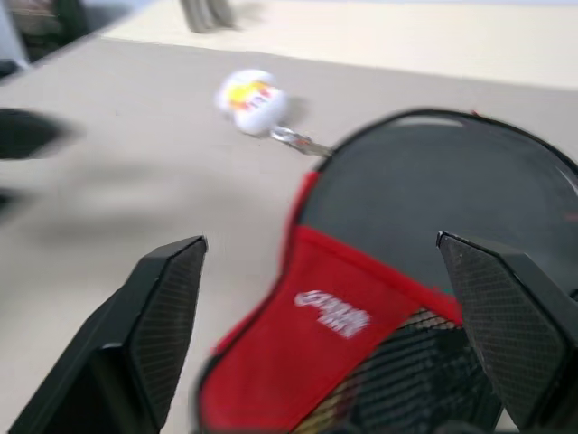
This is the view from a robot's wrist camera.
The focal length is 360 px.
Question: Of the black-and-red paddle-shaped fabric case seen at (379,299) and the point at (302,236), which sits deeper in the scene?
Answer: the point at (302,236)

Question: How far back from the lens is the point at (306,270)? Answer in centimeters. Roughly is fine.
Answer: 20 centimeters

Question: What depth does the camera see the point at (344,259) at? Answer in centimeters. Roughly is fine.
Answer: 20 centimeters

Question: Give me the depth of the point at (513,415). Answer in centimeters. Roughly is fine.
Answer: 7 centimeters

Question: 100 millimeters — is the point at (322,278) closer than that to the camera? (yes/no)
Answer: no

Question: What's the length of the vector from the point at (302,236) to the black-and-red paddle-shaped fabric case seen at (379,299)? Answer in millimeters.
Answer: 61 millimeters

